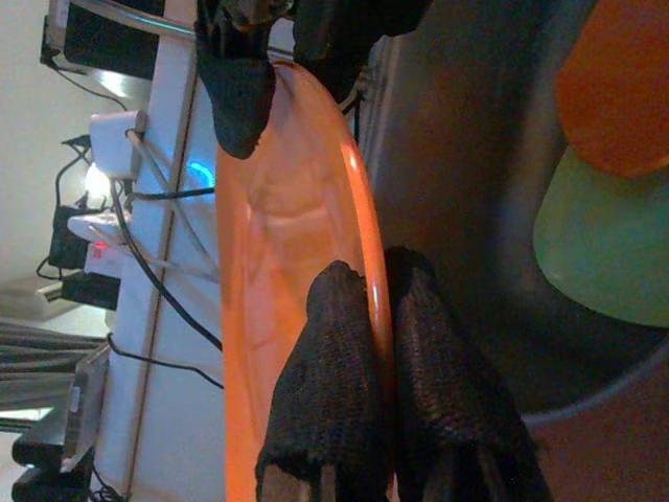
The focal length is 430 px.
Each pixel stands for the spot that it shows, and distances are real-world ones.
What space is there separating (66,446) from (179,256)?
8.95 inches

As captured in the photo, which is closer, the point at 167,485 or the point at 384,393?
the point at 384,393

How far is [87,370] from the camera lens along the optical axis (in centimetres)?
43.2

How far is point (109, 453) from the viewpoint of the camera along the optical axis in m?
0.474

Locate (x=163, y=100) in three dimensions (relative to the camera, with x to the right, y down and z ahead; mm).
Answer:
(-191, -168, 449)

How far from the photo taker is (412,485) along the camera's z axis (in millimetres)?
61

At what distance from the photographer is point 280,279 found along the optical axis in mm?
206

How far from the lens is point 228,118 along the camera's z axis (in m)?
0.147

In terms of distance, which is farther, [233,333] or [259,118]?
[233,333]

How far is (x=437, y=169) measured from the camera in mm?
420

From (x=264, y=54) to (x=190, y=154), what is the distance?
376mm

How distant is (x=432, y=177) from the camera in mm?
420

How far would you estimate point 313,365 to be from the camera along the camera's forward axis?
6.5 centimetres

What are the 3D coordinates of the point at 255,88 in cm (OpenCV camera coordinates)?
(-2.7, -5.4, 13.4)

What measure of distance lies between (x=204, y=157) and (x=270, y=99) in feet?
1.216

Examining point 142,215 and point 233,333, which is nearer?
point 233,333

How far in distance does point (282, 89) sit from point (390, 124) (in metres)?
0.284

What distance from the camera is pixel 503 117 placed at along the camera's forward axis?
42.3 cm

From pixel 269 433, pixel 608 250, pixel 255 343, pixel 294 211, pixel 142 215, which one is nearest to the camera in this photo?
pixel 269 433

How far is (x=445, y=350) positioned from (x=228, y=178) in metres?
0.203

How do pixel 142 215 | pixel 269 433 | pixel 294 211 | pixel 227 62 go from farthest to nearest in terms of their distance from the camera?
pixel 142 215 → pixel 294 211 → pixel 227 62 → pixel 269 433

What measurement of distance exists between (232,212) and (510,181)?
0.986 feet

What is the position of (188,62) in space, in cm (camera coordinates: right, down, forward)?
(-16.6, -21.2, 45.3)
